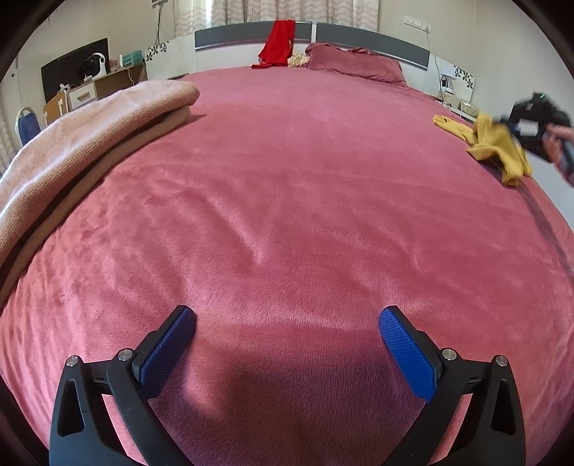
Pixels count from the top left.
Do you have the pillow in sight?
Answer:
Yes
